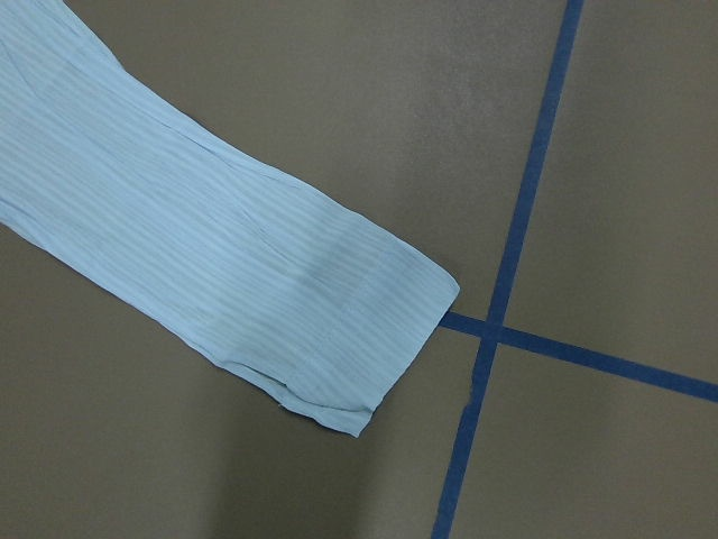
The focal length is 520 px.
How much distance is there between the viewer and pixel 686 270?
1.001 ft

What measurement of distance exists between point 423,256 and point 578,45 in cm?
16.6

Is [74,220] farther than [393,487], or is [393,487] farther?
[74,220]

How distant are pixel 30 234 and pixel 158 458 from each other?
0.162 m

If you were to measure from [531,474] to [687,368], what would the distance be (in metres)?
0.109

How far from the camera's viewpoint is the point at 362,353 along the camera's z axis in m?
0.306

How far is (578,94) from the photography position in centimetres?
32.1

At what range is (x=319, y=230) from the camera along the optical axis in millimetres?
318

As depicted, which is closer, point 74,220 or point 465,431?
point 465,431

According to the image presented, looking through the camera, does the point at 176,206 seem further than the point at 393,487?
Yes

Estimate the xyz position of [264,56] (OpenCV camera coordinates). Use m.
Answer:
(-0.062, -0.136, 0.335)

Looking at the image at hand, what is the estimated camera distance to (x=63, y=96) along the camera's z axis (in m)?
0.339

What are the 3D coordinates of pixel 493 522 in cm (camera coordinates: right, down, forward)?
(7.5, 14.5, 29.5)

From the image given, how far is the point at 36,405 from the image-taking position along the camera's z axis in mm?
315

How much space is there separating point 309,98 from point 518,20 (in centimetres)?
14.2

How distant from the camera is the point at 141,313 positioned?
0.319m

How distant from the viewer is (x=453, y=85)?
1.070ft

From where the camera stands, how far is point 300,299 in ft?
1.025

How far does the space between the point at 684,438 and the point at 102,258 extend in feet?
1.185

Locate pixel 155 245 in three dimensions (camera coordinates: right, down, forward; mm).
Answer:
(-128, -14, 323)

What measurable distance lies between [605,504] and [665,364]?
87 millimetres
